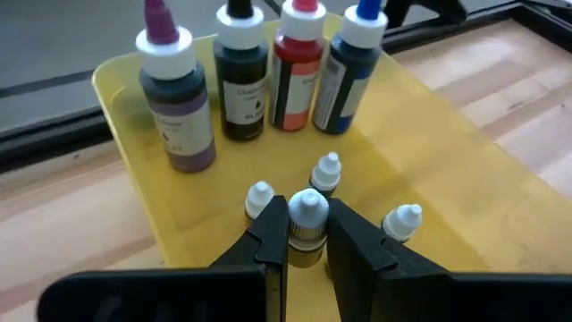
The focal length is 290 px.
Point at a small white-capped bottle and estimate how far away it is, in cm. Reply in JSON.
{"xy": [326, 171], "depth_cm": 17.5}
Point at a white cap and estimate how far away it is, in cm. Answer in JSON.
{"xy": [261, 192], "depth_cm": 15.5}
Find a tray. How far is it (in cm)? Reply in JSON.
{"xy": [420, 157], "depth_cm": 22.2}
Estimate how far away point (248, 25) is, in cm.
15.8
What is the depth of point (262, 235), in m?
0.075
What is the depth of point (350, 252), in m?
0.072
